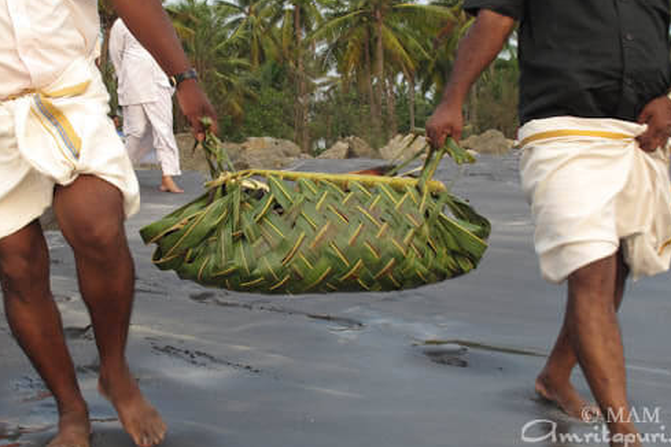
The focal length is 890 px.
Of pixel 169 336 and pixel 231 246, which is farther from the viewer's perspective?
pixel 169 336

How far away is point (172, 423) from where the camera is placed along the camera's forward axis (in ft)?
8.14

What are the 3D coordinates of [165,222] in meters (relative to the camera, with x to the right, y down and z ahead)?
(-0.50, 0.00, 2.61)

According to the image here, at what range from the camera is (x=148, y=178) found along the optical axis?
8904mm

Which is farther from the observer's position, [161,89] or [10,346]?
[161,89]

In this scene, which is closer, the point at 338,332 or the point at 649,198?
the point at 649,198

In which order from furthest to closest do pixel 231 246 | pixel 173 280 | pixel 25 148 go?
pixel 173 280
pixel 231 246
pixel 25 148

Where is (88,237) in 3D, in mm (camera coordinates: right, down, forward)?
(-610, 36, 2175)

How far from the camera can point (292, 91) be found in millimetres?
41001

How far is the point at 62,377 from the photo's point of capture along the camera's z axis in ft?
7.62

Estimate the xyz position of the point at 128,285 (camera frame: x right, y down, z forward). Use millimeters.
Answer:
(-540, 163, 2298)

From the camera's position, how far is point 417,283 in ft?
8.66

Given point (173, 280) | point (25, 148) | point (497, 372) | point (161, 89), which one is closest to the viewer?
point (25, 148)

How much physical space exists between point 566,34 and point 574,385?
1.13 meters

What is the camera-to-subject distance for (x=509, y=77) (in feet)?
142

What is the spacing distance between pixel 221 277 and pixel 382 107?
39.6m

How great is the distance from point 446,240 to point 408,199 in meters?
0.17

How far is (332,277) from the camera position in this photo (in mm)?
2544

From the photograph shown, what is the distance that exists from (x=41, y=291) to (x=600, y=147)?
1.53 m

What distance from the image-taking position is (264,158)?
2397 cm

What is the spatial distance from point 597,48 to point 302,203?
93cm

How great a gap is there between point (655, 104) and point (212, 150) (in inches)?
49.8

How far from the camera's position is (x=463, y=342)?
11.1 feet
